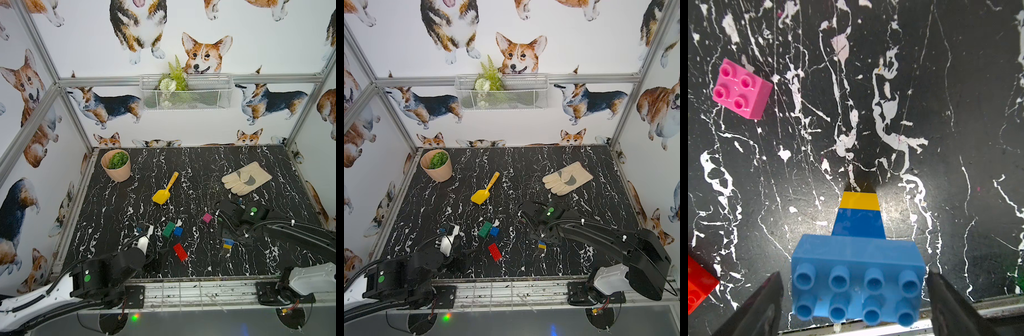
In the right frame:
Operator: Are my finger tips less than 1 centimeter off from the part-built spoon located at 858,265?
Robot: No.
